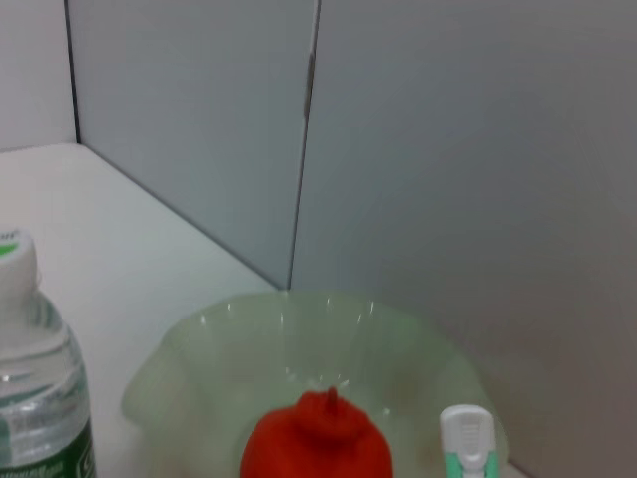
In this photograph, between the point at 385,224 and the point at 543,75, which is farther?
the point at 385,224

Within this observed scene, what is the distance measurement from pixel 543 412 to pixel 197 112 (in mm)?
384

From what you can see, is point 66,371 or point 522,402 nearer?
point 66,371

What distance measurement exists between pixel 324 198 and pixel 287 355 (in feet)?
0.403

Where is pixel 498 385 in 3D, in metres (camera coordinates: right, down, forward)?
(0.118, 0.096, 0.397)

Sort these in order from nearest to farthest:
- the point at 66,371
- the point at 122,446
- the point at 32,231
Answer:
the point at 66,371 → the point at 122,446 → the point at 32,231

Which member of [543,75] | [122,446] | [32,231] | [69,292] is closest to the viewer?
[543,75]

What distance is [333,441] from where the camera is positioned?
0.321m

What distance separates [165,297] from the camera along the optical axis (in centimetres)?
51.7

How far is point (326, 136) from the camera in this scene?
447 mm

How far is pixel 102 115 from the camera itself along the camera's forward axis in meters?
0.706

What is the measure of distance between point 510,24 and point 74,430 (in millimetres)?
297

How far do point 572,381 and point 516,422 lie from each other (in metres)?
0.057

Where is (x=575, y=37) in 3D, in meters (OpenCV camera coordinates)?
(0.126, -0.099, 0.300)

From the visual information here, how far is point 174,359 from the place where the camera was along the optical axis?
0.387 metres

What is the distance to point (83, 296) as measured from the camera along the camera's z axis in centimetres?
50.6

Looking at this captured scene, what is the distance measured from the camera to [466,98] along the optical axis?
1.159 ft

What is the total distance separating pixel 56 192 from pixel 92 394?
1.019 feet

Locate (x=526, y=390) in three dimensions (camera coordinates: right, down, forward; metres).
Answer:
(0.131, 0.095, 0.383)

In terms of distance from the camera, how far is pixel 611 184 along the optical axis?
0.308m

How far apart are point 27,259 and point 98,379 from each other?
0.701ft

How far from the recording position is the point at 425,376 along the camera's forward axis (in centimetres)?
40.3

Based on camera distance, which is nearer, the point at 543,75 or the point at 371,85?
the point at 543,75
